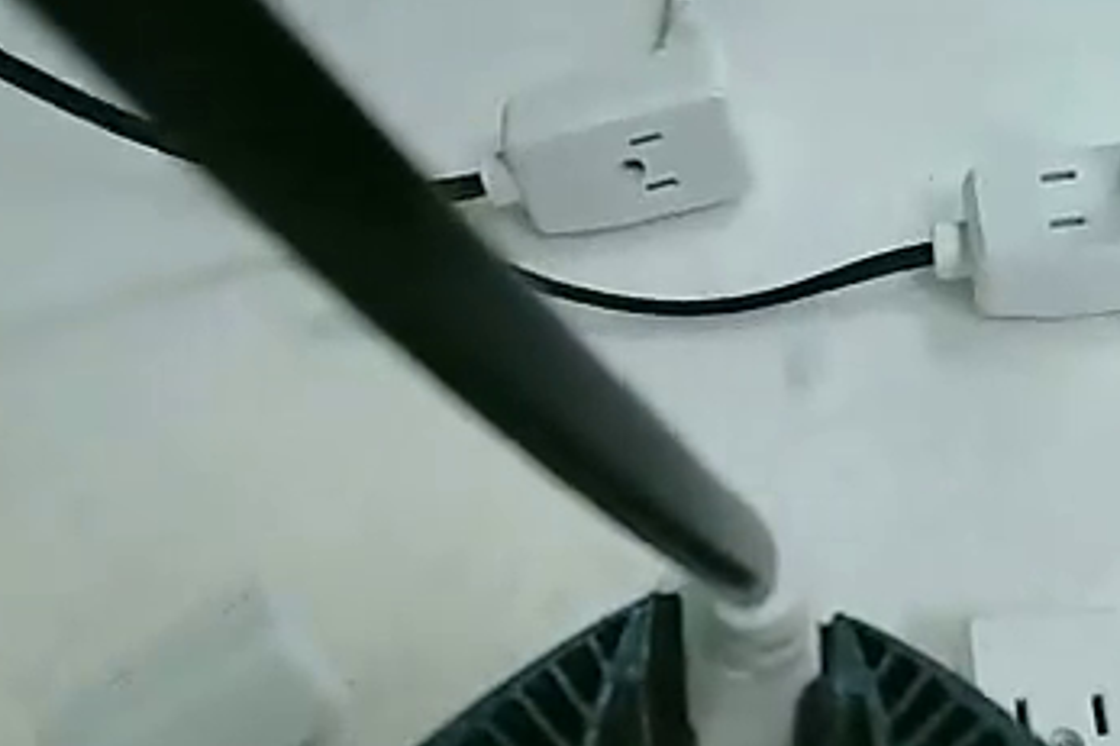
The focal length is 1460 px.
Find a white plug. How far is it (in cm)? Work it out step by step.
Position in the image: (624, 146)
Edges: (495, 159), (725, 93)
Span in pixels = √((725 − 495)² + (159 − 93)²) = 239 px
True span ≈ 5.0 cm
Depth = focal length × true span / span in pixels = 1460 × 5.0 / 239 = 30.5 cm
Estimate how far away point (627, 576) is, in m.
0.280
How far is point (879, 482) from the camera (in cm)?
28.2
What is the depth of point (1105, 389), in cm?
28.5
